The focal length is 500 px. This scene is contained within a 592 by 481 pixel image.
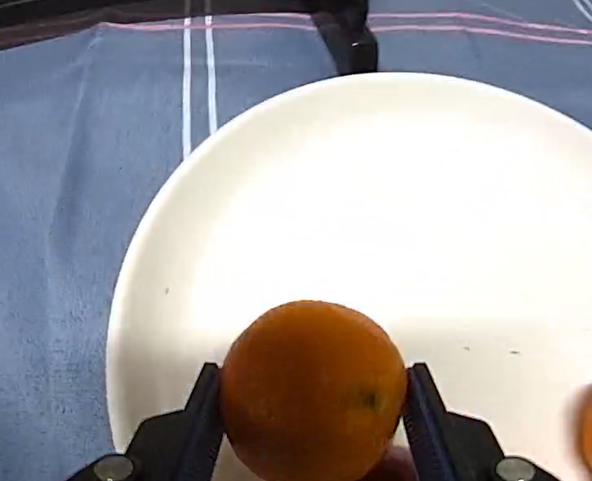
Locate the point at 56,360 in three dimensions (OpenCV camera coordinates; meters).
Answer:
(-0.084, 0.042, 0.159)

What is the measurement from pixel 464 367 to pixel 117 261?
0.14m

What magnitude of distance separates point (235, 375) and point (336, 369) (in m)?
0.02

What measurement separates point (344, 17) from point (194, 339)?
7.70 inches

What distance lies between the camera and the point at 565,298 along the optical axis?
0.624 ft

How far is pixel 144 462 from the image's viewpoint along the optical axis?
80 mm

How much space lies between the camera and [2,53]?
253 millimetres

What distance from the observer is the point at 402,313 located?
0.18 metres

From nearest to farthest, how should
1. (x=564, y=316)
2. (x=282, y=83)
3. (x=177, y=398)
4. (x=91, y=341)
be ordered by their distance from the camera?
(x=177, y=398)
(x=91, y=341)
(x=564, y=316)
(x=282, y=83)

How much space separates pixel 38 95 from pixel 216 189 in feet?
0.44

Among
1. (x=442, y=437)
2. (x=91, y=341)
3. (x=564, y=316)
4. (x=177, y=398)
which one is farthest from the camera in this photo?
(x=564, y=316)

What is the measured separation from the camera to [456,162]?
21.6 centimetres

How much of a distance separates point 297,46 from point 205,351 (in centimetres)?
19.4

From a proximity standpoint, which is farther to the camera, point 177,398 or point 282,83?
point 282,83

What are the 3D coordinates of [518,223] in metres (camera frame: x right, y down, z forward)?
(0.099, -0.008, 0.207)

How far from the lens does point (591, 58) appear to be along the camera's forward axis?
293mm

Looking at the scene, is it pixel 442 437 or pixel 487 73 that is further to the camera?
pixel 487 73

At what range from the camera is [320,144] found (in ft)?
0.67

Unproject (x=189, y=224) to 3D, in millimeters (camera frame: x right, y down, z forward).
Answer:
(-36, -6, 170)

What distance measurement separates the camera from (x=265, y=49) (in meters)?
0.28

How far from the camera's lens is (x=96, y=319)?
168mm

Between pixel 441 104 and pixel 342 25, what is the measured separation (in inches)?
3.33

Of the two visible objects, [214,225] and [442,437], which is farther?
[214,225]
